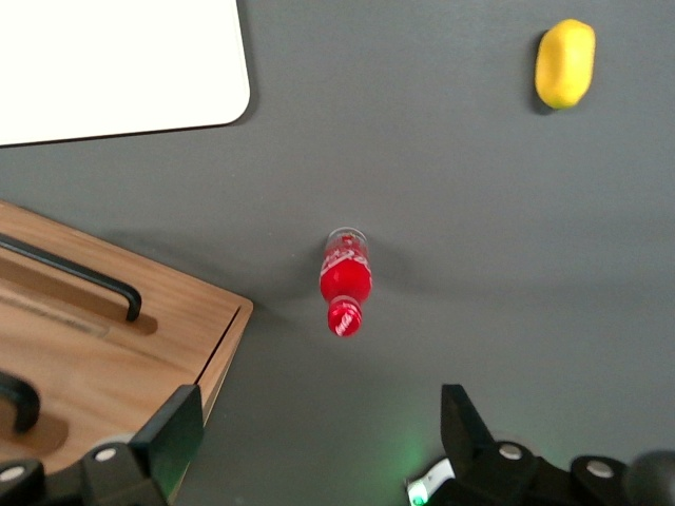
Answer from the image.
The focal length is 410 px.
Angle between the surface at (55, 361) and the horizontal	88°
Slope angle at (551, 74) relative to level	72°
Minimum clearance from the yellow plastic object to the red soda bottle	238 mm
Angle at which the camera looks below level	70°
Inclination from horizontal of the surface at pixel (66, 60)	0°
